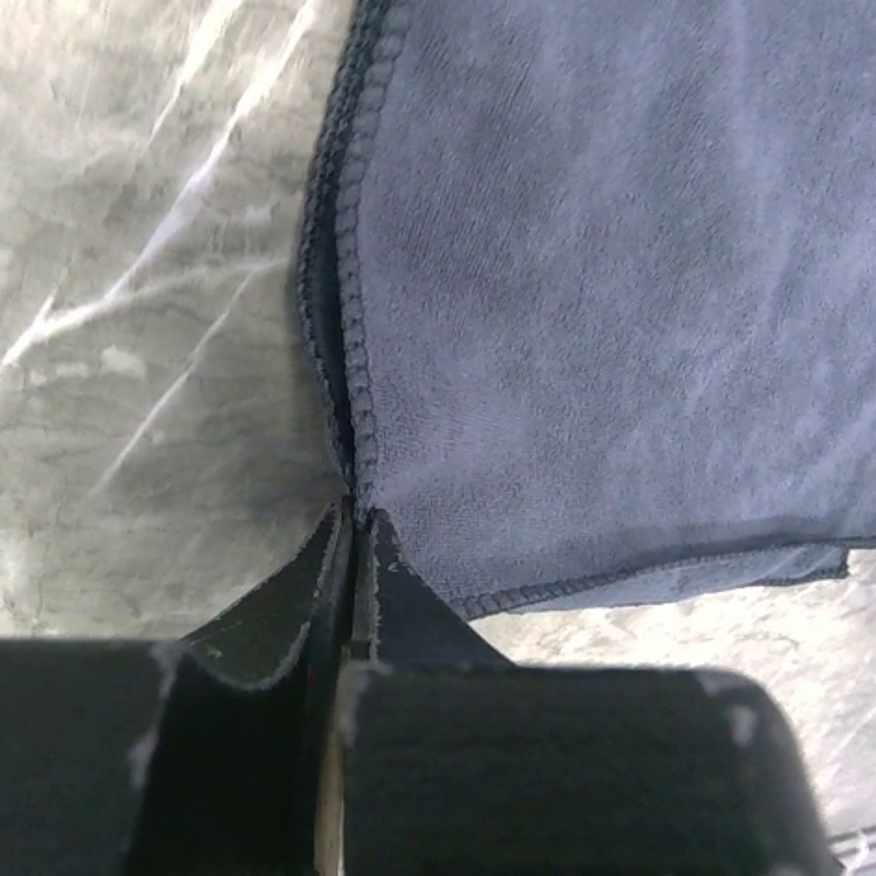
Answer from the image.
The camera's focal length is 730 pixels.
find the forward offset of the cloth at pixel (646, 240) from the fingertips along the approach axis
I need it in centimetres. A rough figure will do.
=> 8 centimetres
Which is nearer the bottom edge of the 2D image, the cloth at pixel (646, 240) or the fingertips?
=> the fingertips
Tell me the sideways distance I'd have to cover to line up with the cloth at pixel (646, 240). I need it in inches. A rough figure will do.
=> 3 inches to the right
